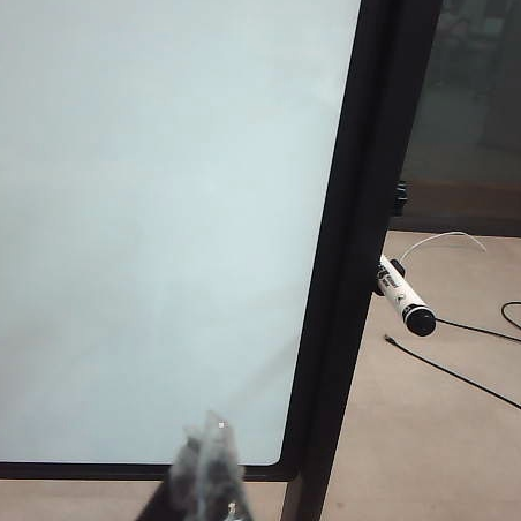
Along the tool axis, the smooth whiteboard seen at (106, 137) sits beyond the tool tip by 20 centimetres.
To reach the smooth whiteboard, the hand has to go left.
